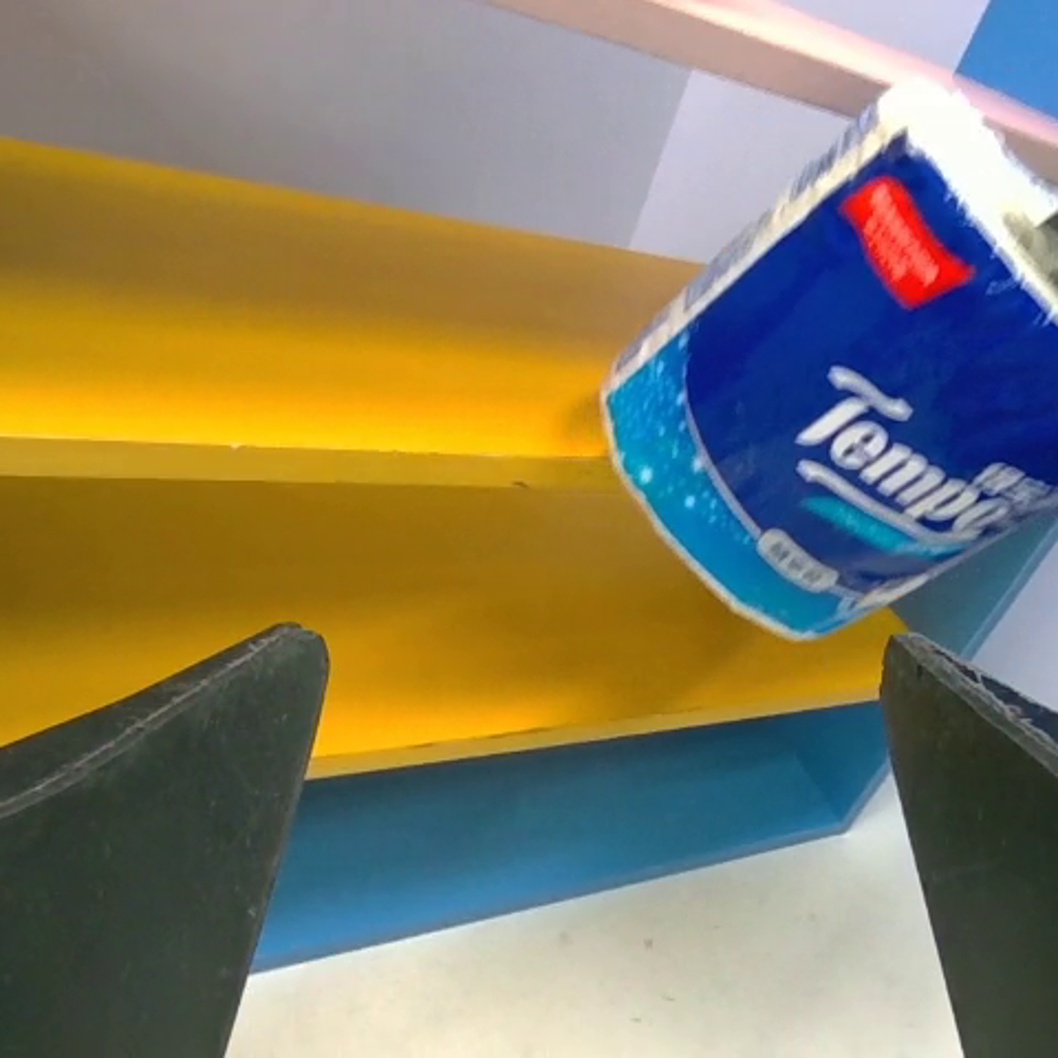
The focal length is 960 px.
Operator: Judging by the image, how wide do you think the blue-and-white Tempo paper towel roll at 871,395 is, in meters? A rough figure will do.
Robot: approximately 0.12 m
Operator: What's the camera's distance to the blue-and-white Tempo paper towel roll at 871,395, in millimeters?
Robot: approximately 216 mm
